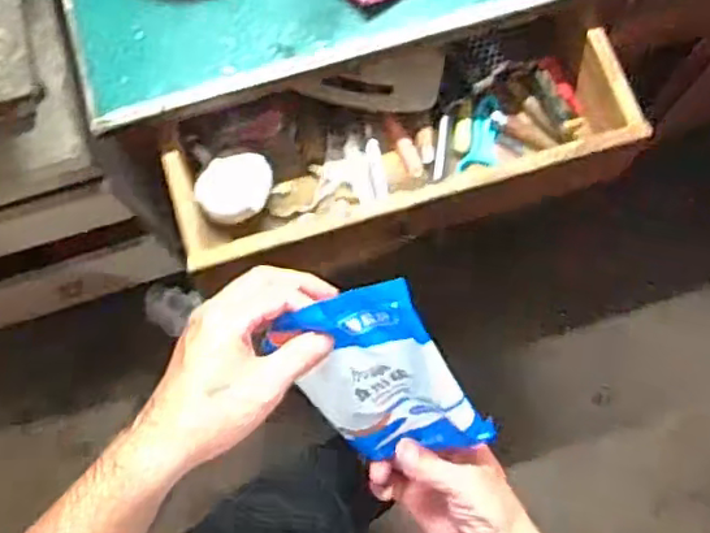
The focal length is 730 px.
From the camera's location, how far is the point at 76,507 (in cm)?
40.6

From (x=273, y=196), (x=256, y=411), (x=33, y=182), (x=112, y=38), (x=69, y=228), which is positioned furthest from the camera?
(x=69, y=228)

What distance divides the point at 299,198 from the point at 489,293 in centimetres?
94.5

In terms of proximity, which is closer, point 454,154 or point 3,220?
point 454,154

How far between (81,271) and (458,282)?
0.844 metres

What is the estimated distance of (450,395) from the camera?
0.483 meters

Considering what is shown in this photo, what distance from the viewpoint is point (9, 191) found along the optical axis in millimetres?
1023

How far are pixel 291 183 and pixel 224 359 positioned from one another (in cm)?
48.9

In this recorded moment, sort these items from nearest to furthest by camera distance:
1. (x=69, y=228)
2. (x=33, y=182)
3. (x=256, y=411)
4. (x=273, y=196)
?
(x=256, y=411) < (x=273, y=196) < (x=33, y=182) < (x=69, y=228)

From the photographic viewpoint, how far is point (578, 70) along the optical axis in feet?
2.955

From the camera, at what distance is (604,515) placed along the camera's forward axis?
1.740m

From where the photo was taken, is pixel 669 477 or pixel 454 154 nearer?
pixel 454 154

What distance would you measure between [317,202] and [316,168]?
0.162ft

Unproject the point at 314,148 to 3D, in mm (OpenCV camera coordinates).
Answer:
(-51, -147, 909)

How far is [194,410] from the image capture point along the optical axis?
423mm

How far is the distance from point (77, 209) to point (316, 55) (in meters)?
0.530

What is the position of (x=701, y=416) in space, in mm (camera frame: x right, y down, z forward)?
(786, 340, 1661)

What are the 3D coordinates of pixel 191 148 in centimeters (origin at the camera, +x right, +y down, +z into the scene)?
(-20.5, -14.8, 91.0)

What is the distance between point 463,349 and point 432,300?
0.487 feet

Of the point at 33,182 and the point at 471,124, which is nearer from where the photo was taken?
the point at 471,124

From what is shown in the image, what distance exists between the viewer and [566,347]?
1.748m

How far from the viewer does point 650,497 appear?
66.96 inches

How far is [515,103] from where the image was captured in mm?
928
